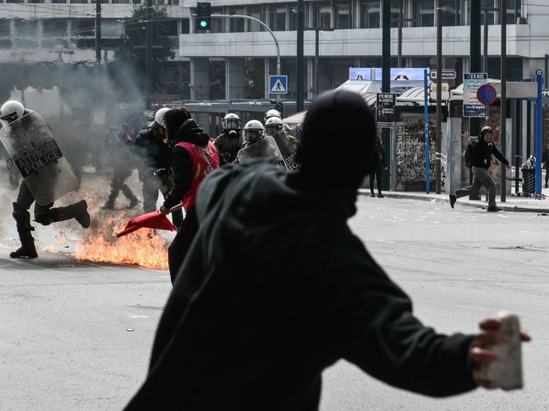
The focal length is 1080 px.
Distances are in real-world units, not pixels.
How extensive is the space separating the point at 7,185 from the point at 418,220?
8.41 meters

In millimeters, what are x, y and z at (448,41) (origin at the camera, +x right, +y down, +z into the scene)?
(10149, -9594, 63290)

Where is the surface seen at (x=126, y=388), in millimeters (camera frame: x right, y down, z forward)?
(-806, 1001, 5905)

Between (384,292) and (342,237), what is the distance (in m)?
0.14

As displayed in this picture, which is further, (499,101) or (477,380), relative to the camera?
(499,101)

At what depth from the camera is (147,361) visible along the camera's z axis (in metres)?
6.66

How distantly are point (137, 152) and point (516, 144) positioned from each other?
20.5 meters

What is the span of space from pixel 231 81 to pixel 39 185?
6489cm

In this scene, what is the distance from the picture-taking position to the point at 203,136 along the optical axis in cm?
826

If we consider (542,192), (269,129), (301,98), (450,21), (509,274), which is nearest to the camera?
(509,274)

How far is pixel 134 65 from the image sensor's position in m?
24.5

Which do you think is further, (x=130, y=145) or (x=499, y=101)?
(x=499, y=101)

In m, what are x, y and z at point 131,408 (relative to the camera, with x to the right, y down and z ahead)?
(-0.30, 0.43, 2.29)

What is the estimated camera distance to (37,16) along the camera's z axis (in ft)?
65.9

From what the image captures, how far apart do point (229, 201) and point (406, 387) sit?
525 mm

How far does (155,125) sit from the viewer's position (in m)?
13.1

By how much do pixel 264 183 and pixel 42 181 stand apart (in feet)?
34.3

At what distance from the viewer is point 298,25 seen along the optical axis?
3366cm

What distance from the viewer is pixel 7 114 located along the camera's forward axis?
39.0 feet

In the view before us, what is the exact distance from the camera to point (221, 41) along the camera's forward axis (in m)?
76.5

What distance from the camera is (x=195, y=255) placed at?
7.37 feet

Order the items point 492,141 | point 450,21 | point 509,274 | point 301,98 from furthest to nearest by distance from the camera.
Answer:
point 450,21 → point 301,98 → point 492,141 → point 509,274

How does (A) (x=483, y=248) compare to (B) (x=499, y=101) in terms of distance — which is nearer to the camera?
(A) (x=483, y=248)
